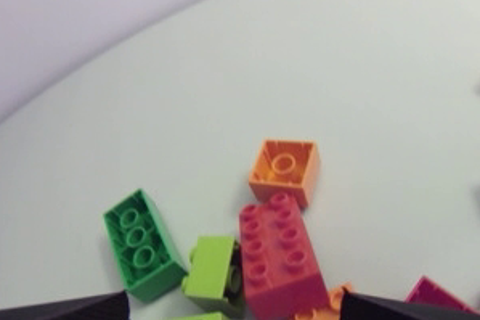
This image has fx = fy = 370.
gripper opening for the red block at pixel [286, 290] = 0.030 m.
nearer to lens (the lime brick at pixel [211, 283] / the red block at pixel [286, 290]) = The red block.
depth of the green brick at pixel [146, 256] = 0.203 m.
